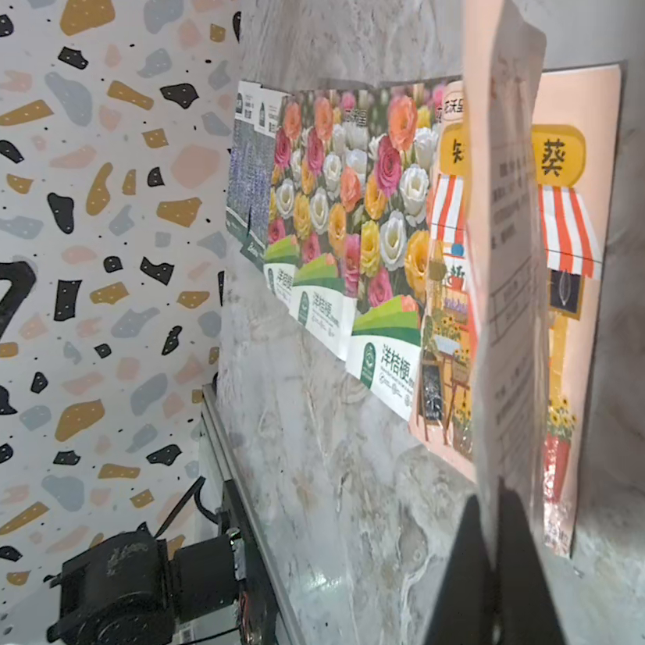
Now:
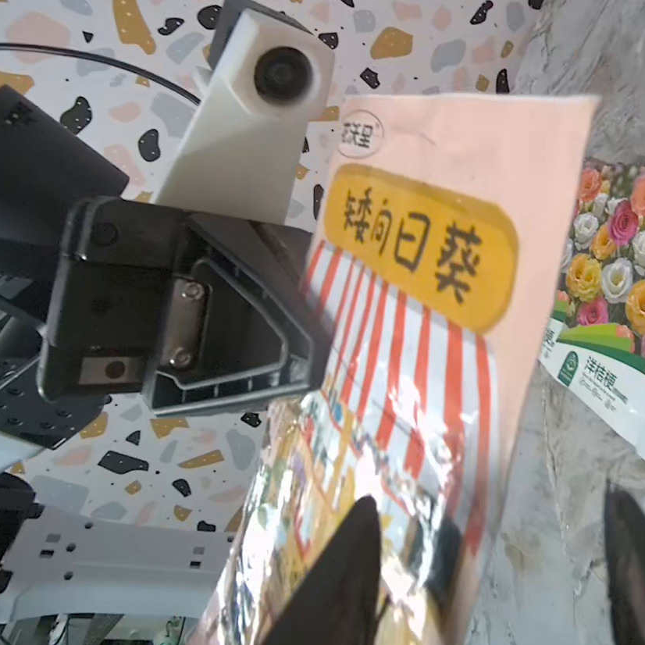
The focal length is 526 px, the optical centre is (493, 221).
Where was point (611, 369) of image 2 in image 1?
[327, 299]
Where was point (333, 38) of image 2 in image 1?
[4, 22]
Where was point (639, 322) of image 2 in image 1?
[337, 246]
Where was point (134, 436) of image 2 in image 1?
out of view
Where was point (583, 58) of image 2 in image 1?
out of view
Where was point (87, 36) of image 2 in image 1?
out of view
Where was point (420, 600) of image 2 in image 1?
moved
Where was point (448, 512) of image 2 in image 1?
moved
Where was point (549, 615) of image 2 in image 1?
[326, 537]
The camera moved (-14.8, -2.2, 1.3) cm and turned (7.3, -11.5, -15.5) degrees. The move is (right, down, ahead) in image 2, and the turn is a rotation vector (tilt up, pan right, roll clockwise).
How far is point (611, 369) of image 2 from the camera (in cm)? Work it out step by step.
Match in image 1: (327, 299)
Lens distortion: small, but non-square pixels can throw off triangulation
Estimated depth ≈ 38.8 cm
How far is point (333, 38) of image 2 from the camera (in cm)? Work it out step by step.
Match in image 1: (4, 22)
Lens distortion: small, but non-square pixels can throw off triangulation
Estimated depth ≈ 71.8 cm
